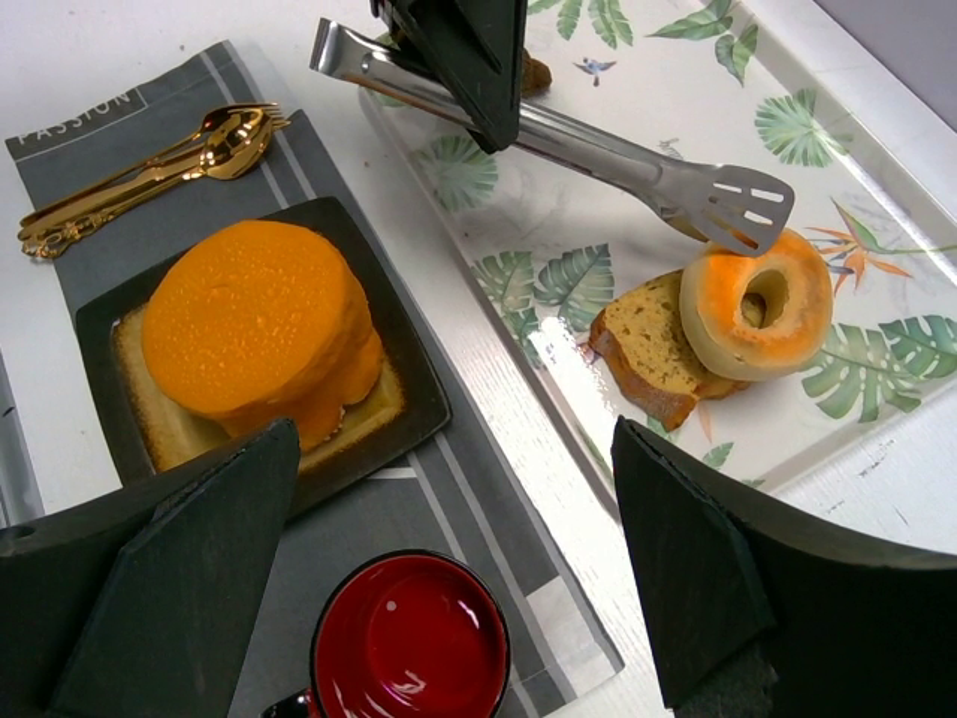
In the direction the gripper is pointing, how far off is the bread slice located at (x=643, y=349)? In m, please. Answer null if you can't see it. About 0.155 m.
